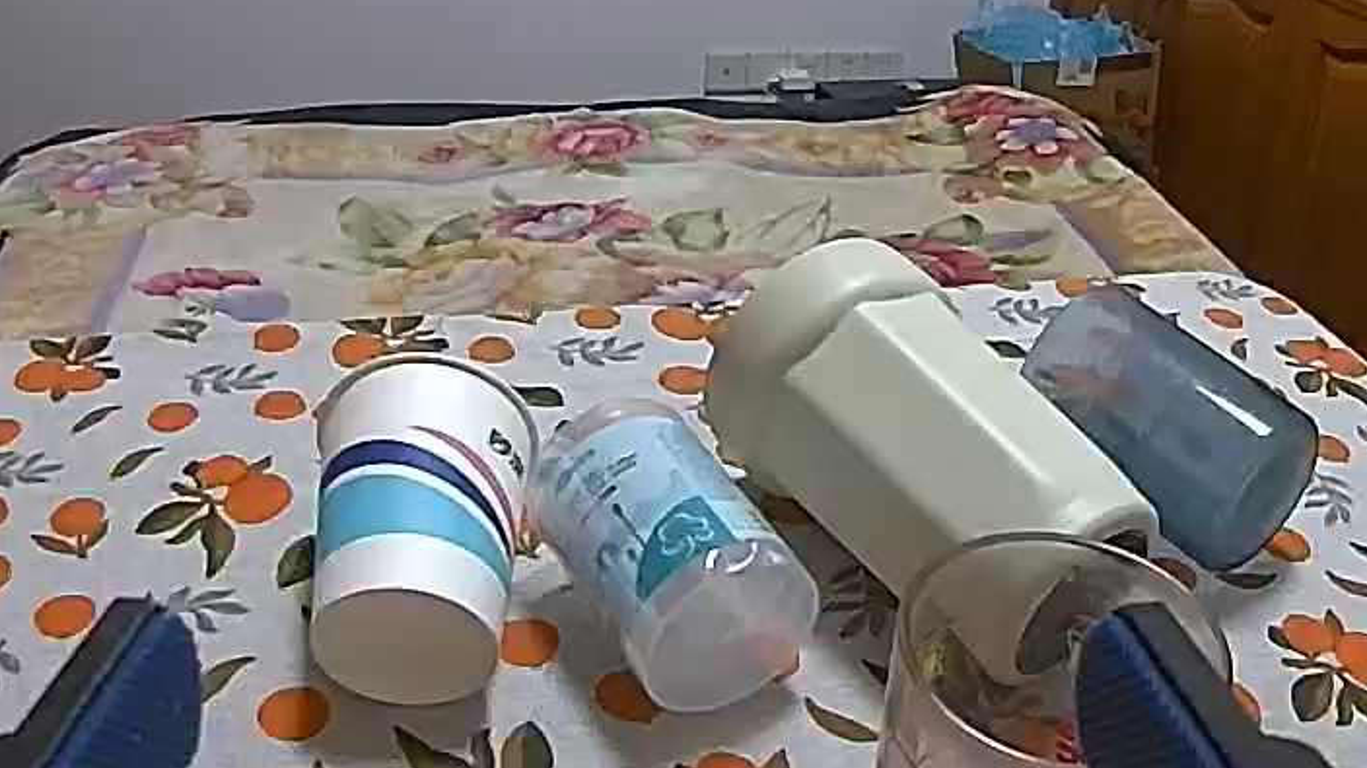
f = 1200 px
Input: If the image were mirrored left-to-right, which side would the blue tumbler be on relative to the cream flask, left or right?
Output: Left.
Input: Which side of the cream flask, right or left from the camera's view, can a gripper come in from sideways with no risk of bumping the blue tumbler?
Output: Left.
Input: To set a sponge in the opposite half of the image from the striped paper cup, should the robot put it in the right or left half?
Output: Right.
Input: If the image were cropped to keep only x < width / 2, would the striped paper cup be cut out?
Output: No.
